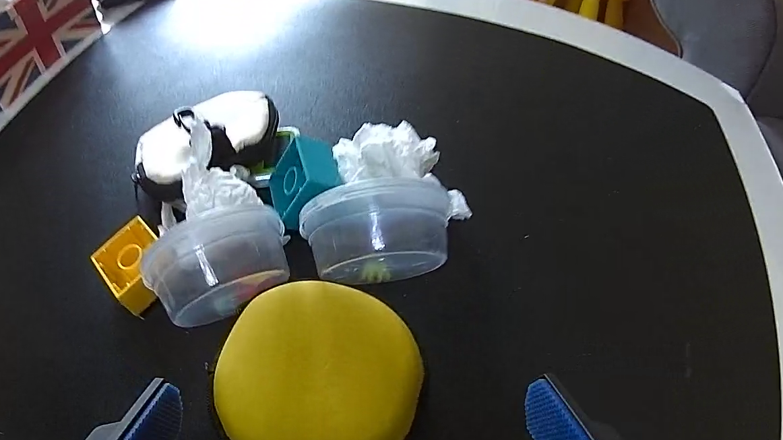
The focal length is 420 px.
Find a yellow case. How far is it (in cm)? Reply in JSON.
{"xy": [318, 375], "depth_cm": 13.1}
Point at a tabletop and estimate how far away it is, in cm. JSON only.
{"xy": [587, 166], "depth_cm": 21.8}
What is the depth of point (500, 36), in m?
0.300
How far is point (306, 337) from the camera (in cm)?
13.7
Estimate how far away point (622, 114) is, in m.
0.247
